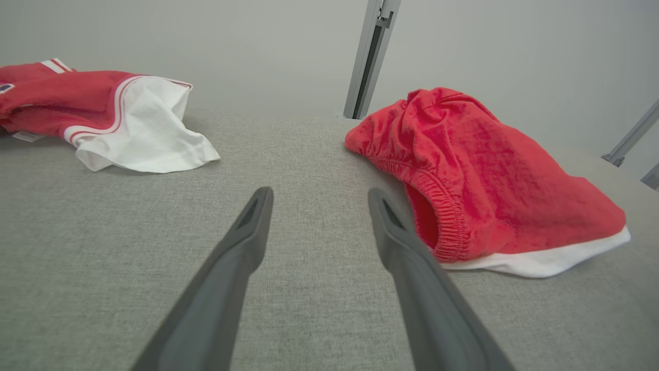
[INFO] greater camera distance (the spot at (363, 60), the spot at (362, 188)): the spot at (363, 60)
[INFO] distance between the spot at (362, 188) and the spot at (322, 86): 473 mm
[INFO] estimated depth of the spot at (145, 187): 208 mm
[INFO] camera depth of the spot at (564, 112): 781 mm
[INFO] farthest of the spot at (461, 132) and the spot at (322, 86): the spot at (322, 86)
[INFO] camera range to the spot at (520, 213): 205 mm
